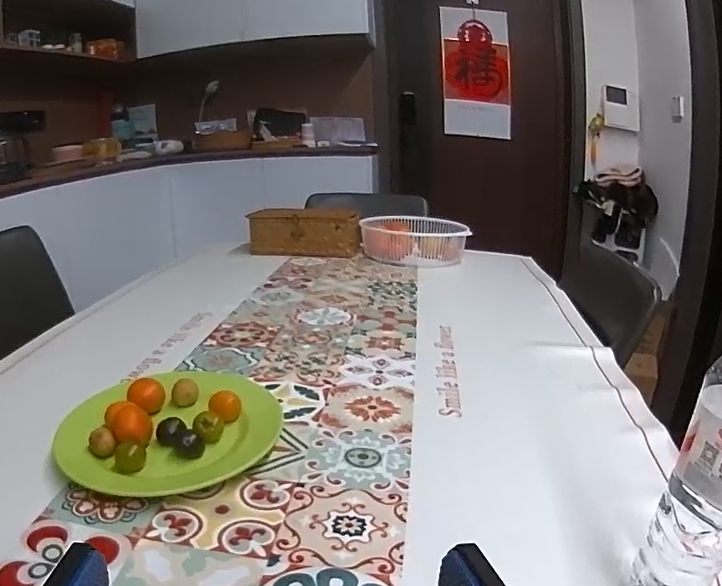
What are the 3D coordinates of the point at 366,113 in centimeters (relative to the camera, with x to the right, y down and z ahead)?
(5.0, -84.1, 231.0)

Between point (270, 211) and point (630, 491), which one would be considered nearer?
point (630, 491)

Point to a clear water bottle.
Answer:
(719, 466)

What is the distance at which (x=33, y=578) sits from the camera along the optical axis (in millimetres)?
266

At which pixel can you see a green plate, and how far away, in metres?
(242, 449), 0.421 metres

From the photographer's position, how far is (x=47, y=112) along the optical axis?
185.3 centimetres

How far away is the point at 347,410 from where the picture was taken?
20.63 inches

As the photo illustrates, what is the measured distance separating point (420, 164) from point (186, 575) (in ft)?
8.03

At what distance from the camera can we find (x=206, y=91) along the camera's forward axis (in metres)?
2.31

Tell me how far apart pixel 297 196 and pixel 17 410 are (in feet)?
5.81

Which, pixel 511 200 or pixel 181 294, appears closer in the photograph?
pixel 181 294

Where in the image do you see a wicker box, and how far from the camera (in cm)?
(304,231), 121.5 cm

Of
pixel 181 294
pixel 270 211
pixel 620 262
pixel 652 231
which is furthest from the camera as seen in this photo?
pixel 652 231

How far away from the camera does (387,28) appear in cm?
227.3

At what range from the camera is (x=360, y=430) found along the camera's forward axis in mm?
488

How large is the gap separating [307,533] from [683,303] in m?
2.00

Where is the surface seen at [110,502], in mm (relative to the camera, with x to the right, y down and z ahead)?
(-202, 166, 357)

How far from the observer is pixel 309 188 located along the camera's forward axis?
2163mm

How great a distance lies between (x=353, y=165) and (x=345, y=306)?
1.40 metres

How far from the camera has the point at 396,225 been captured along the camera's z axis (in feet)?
4.30
